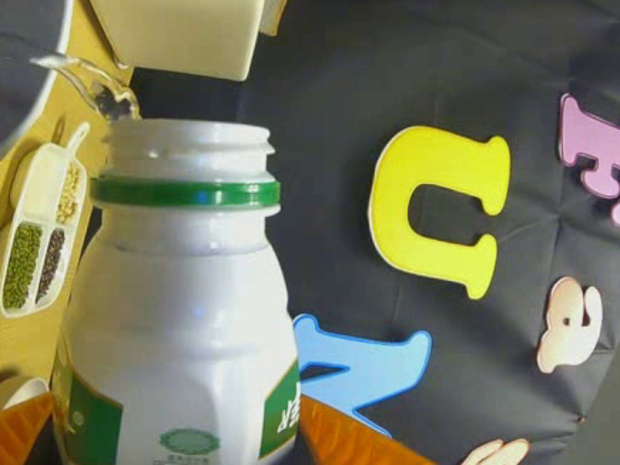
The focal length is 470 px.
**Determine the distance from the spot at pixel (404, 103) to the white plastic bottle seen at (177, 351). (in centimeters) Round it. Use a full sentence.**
Between the spot at pixel (404, 103) and the white plastic bottle seen at (177, 351), the distance is 75cm.

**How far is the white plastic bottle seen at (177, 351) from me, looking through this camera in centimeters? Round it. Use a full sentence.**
Along the camera's viewing axis, the white plastic bottle seen at (177, 351) is 8cm out.

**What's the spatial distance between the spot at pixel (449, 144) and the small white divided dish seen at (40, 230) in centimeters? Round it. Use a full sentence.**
The distance separating the spot at pixel (449, 144) and the small white divided dish seen at (40, 230) is roughly 67cm.

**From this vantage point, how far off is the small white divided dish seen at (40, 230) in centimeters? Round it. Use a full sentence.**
The small white divided dish seen at (40, 230) sits 33cm from the camera.

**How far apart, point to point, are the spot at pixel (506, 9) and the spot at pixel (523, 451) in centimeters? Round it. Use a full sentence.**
As the crow flies, the spot at pixel (506, 9) to the spot at pixel (523, 451) is 105cm.

